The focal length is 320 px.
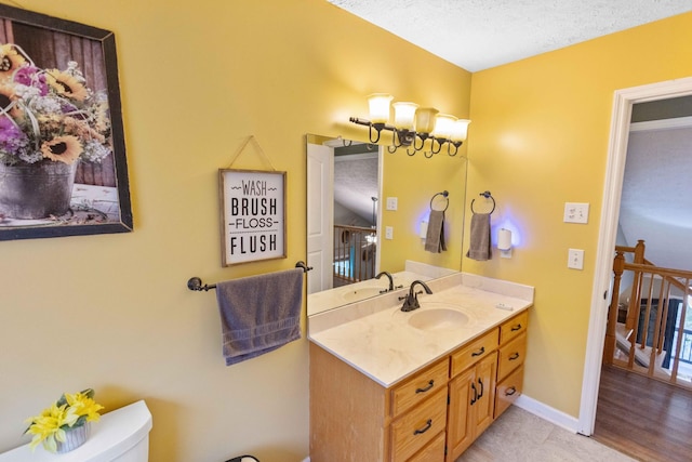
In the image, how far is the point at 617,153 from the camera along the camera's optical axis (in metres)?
1.81

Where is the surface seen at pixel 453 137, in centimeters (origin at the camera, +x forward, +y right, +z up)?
(208, 70, 60)

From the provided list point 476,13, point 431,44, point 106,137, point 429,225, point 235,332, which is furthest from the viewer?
point 429,225

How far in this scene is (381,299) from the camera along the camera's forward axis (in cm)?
196

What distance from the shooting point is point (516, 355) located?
2.14 m

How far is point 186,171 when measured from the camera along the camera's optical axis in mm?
1210

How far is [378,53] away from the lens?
1772 mm

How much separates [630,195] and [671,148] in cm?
99

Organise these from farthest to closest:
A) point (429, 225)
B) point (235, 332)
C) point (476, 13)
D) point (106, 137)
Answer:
point (429, 225) → point (476, 13) → point (235, 332) → point (106, 137)

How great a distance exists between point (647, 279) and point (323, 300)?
620 centimetres

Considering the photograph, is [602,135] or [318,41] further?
[602,135]

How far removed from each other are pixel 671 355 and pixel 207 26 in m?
5.93

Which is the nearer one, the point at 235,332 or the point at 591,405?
the point at 235,332

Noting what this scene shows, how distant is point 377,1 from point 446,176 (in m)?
1.23

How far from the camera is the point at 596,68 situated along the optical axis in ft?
6.07

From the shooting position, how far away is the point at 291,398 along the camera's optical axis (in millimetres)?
1602

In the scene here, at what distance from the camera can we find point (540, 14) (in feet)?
5.24

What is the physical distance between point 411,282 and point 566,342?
3.46 ft

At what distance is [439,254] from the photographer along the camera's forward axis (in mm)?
2387

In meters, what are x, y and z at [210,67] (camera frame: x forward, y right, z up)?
(1.22, -0.52, 0.62)

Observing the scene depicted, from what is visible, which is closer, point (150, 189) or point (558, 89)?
point (150, 189)

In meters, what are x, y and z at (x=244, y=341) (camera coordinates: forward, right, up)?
(1.33, -0.42, -0.46)

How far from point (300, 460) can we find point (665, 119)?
3.36 meters
